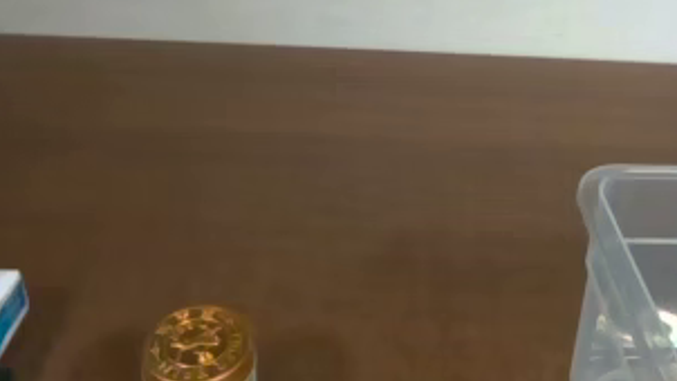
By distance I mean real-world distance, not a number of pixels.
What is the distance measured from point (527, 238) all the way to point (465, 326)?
3.22 inches

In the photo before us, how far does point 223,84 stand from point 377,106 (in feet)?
0.403

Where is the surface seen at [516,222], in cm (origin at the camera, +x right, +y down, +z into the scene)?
(10.3, 1.9, 41.7)

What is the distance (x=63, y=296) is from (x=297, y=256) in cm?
11.5

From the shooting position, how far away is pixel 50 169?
0.461 meters

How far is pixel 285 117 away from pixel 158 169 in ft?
0.335

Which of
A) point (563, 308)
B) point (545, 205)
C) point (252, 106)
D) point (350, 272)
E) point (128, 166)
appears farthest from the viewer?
point (252, 106)

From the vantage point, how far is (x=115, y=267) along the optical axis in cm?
38.3

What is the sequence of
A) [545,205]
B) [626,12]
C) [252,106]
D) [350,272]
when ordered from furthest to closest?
[626,12], [252,106], [545,205], [350,272]

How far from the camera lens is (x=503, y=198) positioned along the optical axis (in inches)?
17.18

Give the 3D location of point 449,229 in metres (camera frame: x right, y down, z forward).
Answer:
(0.063, 0.022, 0.410)

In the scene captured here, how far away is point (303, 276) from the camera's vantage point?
14.87 inches

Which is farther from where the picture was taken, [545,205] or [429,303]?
[545,205]

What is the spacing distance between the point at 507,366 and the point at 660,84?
352 mm

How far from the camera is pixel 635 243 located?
0.285m

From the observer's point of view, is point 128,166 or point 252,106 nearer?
point 128,166

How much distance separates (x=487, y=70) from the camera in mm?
591

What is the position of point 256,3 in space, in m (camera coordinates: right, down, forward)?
(-0.068, -0.159, 0.614)

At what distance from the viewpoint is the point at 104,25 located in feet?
2.084

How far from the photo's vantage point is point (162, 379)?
26.2 centimetres

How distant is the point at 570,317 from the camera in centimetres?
35.2

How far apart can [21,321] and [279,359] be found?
0.402ft

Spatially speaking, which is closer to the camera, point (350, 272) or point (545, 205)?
point (350, 272)
